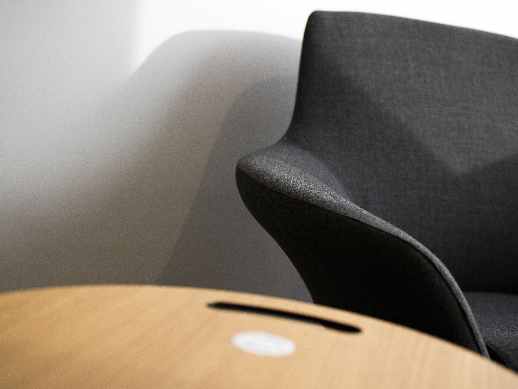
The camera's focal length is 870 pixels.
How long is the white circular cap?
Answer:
About 2.4 inches.
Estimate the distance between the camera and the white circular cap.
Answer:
About 32.8 inches.
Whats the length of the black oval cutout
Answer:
About 6.4 inches.
